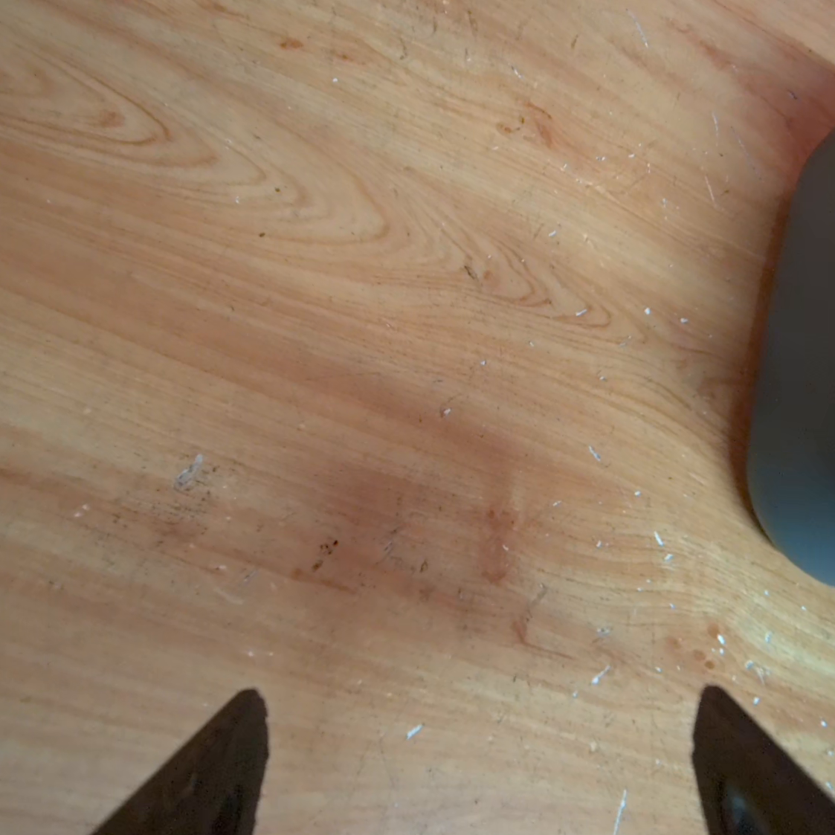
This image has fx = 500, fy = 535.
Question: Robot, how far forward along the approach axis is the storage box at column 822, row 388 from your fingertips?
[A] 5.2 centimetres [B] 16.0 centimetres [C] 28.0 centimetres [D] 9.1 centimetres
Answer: [D] 9.1 centimetres

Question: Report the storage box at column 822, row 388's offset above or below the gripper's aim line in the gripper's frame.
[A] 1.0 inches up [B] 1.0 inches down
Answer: [A] 1.0 inches up

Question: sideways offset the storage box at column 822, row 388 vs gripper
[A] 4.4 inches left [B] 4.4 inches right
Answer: [B] 4.4 inches right

